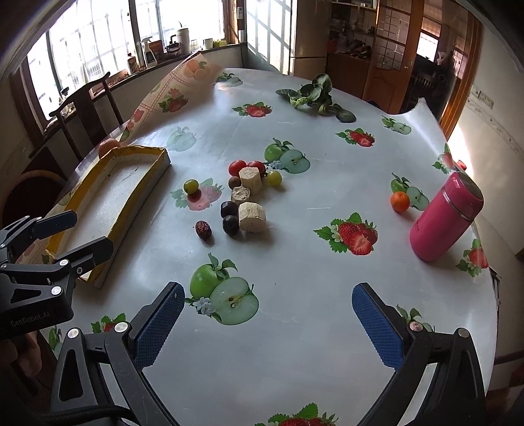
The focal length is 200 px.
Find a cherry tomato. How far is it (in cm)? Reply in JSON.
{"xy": [239, 164], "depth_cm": 33.3}
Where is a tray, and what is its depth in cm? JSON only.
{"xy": [115, 188], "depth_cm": 34.1}
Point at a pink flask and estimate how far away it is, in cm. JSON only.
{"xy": [426, 240], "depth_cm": 21.8}
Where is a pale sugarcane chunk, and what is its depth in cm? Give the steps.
Position in the image: (252, 213)
Edge pixels: (252, 202), (252, 232)
Span in the image = 232 − 202 = 30 px
Actual span ≈ 4.0 cm
Distance = focal length × actual span / span in the image = 200 × 4.0 / 30 = 26.7 cm
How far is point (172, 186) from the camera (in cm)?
33.9
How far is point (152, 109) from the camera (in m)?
0.449
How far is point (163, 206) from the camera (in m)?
0.312
